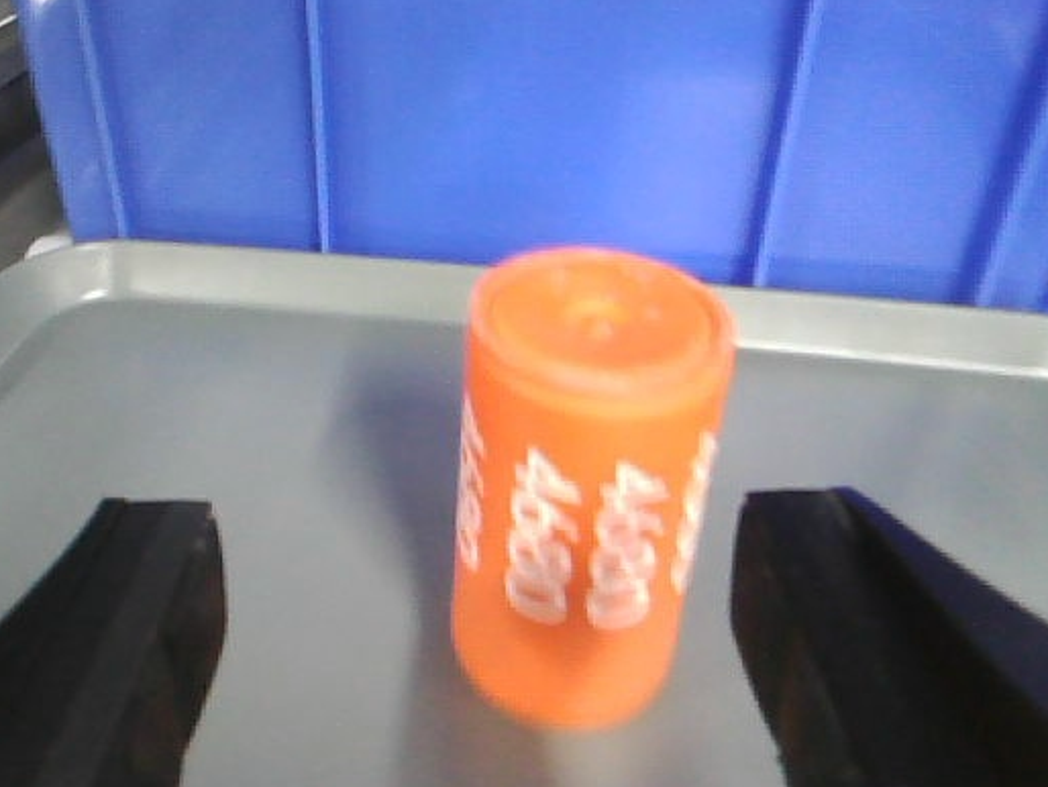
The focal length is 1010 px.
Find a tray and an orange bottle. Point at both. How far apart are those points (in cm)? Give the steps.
Tray: pixel (278, 388), depth: about 29.1 cm
Orange bottle: pixel (600, 349), depth: about 16.7 cm
Offset across the image: about 7.9 cm
Depth offset = 29.1 - 16.7 = 12.4 cm
Distance = sqrt(offset across the image^2 + depth offset^2) = sqrt(7.9^2 + 12.4^2) = 14.7 cm
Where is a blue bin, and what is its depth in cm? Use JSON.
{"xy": [808, 58], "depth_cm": 28.6}
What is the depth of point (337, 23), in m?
0.299
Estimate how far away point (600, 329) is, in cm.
17.4
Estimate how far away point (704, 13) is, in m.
0.287
